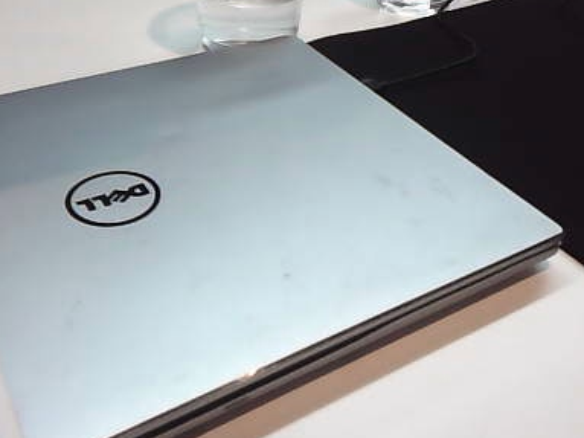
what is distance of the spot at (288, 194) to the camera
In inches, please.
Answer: The spot at (288, 194) sits about 12.5 in away.
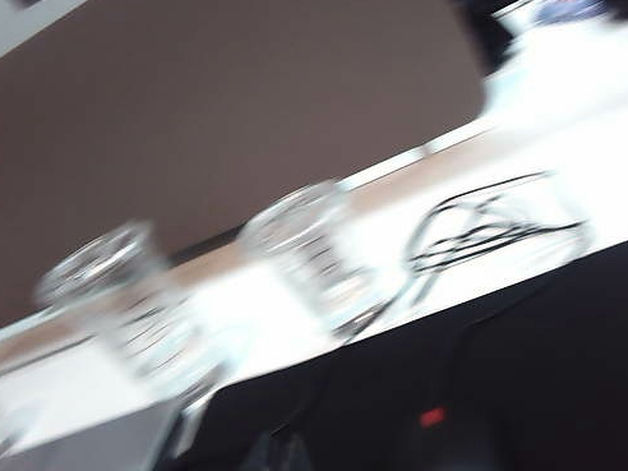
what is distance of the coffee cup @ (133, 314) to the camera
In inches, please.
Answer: The coffee cup @ (133, 314) sits about 17.8 in away.
